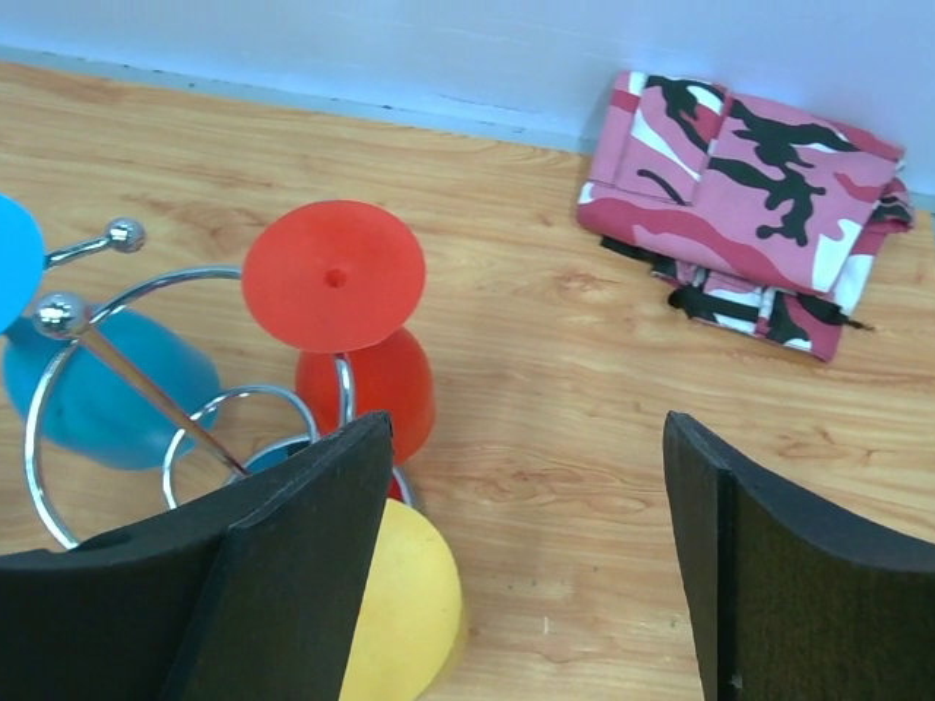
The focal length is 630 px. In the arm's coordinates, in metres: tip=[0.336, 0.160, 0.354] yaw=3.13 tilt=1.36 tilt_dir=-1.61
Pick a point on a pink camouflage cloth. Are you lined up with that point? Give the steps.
Pink camouflage cloth: pixel (748, 193)
Going straight down, the gripper lands at: (495, 598)
Gap right in the picture ≈ 0.199 m
Gap up in the picture ≈ 0.313 m
Picture right, in the arm's axes = (cos(yaw), sin(yaw)) = (cos(3.13), sin(3.13)) = (-1.000, 0.012)
Picture up, in the arm's axes = (-sin(yaw), cos(yaw)) = (-0.012, -1.000)
Move = gap right · picture right + gap up · picture up = 0.199 · (-1.000, 0.012) + 0.313 · (-0.012, -1.000) = (-0.203, -0.311) m
Target = tip + move = (0.336, 0.160) + (-0.203, -0.311) = (0.133, -0.151) m
Length of the move = √((-0.203)² + (-0.311)²) = 0.371 m
Lined up (within 0.02 m)? 0.371 ≥ 0.02, so no
